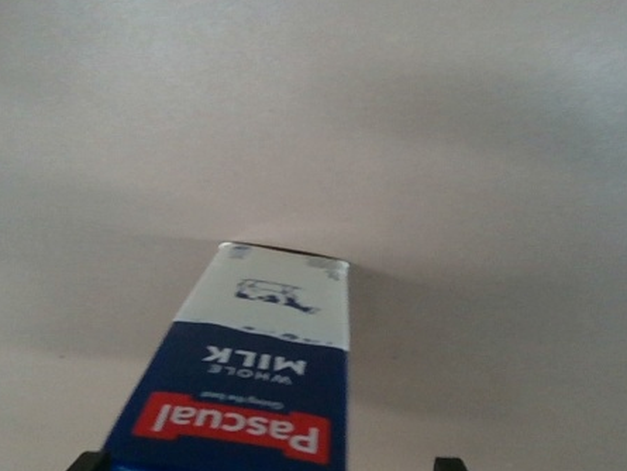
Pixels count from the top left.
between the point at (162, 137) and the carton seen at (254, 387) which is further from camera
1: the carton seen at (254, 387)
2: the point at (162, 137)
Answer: 2
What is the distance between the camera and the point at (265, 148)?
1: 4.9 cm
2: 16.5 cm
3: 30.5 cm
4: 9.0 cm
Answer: 3
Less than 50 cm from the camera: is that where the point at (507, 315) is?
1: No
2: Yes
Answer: 2
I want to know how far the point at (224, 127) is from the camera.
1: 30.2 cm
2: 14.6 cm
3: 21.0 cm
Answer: 1
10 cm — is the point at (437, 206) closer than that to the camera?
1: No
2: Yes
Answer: 1
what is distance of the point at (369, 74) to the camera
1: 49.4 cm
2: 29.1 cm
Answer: 2
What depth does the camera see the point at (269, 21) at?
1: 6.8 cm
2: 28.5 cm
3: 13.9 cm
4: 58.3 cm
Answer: 2
